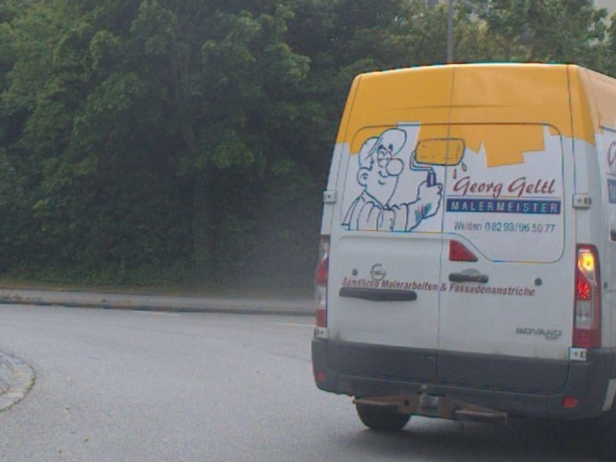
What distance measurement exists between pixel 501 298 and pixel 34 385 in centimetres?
460

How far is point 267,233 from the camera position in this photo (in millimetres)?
32197

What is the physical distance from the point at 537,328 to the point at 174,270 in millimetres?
23346

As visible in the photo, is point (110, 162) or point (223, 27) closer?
point (223, 27)

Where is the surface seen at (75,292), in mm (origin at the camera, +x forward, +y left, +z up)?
(28980, 4781, -1221)

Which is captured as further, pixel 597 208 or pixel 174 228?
pixel 174 228

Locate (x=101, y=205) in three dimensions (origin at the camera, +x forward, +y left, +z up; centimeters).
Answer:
(3206, 471, 57)

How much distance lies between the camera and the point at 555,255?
8778mm

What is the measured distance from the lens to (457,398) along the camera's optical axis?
8929 millimetres

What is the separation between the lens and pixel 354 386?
9.37 m

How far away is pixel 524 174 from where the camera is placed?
8.93 metres

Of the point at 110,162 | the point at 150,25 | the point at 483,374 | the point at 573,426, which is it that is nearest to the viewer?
the point at 483,374

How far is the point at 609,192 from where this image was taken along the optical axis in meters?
9.15

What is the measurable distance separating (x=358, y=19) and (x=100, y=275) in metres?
8.10

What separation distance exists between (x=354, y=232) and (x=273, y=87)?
24105mm

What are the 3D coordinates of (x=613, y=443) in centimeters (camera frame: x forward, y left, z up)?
(927, -191, -127)

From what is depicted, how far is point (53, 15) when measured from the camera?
36.2m

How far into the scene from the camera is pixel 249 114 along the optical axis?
30.4 m

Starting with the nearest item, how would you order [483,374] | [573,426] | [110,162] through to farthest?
[483,374] < [573,426] < [110,162]

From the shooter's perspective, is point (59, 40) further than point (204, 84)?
Yes

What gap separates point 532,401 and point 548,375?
0.18m

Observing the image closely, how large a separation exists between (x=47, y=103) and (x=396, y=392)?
22.5 meters

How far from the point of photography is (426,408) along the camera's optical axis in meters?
9.05
